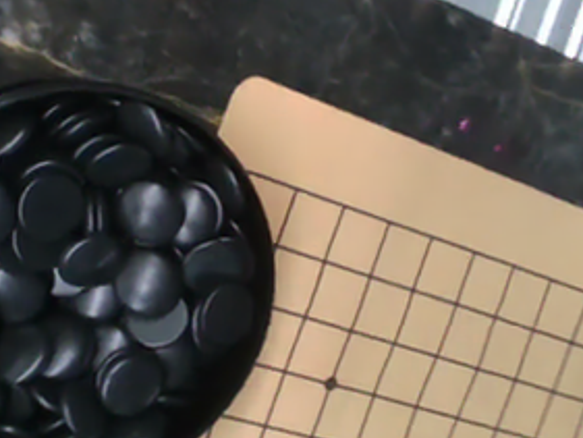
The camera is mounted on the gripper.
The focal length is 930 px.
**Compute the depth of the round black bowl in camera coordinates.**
It's 27.4cm away.

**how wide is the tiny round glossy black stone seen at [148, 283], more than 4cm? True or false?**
false

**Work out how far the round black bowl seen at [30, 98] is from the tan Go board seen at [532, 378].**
Somewhere around 27.3cm.

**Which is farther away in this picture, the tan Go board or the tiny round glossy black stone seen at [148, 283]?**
The tan Go board is further.

